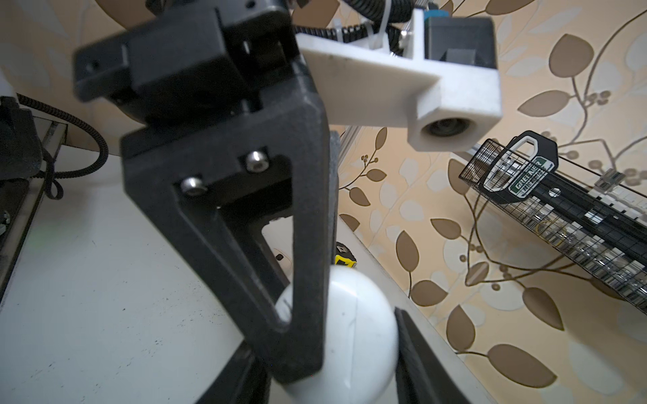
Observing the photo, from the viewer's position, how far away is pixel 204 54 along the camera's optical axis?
5.9 cm

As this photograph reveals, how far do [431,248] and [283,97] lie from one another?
2.255ft

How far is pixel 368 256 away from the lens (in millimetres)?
753

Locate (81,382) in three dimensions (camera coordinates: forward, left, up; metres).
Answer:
(0.214, 0.234, -0.164)

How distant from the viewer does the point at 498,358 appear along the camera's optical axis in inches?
20.49

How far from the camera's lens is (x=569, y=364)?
447mm

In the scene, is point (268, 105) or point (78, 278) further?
point (78, 278)

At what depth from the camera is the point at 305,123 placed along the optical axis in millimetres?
65

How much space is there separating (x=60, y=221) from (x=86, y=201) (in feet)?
0.169

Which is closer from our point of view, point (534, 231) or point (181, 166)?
point (181, 166)

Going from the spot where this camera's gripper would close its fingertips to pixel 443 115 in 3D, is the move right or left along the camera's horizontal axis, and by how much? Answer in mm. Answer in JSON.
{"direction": "right", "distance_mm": 45}

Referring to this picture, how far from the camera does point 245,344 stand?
0.076 metres

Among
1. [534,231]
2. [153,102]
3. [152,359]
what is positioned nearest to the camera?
[153,102]

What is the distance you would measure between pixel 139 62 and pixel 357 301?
9.4 centimetres

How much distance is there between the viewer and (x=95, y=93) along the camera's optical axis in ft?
0.211

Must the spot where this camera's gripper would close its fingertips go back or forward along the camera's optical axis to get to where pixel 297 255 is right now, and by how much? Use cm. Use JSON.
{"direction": "back", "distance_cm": 2.8}

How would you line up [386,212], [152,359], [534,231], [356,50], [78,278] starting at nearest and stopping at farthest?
1. [356,50]
2. [152,359]
3. [78,278]
4. [534,231]
5. [386,212]

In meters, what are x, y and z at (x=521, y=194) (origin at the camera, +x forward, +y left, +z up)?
(0.414, -0.353, 0.006)

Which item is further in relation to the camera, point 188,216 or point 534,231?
point 534,231

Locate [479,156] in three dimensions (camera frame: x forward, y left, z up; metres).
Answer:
(0.464, -0.308, 0.080)

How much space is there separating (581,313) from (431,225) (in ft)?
1.069

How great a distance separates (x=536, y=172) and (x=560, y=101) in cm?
25.4

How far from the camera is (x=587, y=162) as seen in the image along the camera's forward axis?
0.471 metres

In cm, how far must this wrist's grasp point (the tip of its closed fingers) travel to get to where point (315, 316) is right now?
3.2

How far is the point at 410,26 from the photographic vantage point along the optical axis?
108 millimetres

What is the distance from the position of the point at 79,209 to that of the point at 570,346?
914 millimetres

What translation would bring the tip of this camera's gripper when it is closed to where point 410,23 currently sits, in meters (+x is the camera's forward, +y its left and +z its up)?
(0.010, -0.037, 0.126)
